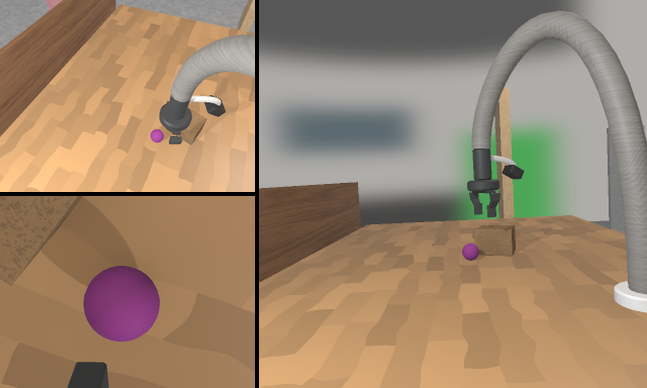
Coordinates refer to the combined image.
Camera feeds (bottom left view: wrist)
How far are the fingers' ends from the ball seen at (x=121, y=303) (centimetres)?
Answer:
Approximately 8.4 cm
